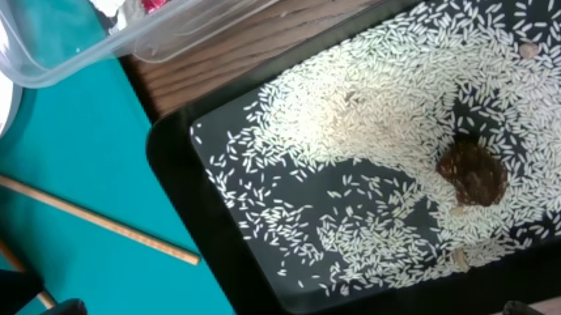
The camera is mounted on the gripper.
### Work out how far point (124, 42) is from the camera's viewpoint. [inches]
7.3

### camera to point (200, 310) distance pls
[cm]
34.3

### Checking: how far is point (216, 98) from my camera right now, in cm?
28.4

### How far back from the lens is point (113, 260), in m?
0.348

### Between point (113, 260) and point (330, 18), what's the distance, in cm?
25.4

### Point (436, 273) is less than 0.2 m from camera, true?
No.

